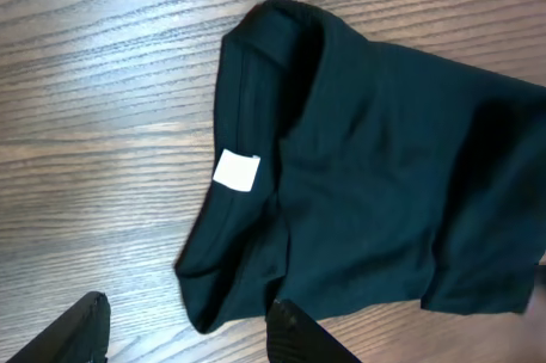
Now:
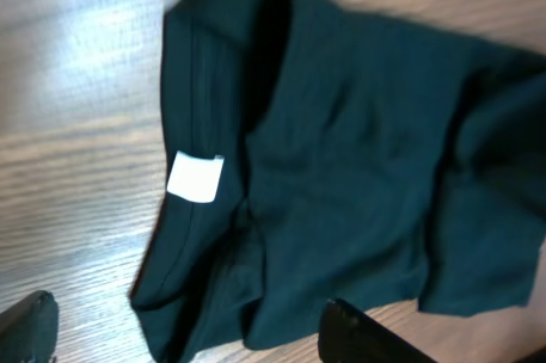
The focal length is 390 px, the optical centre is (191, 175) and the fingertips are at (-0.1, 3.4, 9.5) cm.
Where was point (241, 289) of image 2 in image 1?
[268, 267]
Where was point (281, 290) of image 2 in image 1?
[300, 274]
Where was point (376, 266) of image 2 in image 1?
[385, 264]
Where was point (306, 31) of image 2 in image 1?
[334, 58]
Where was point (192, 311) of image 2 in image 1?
[226, 283]
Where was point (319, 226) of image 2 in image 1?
[337, 221]
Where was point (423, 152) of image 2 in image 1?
[431, 166]
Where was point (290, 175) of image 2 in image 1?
[314, 176]
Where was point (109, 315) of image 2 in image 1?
[151, 287]
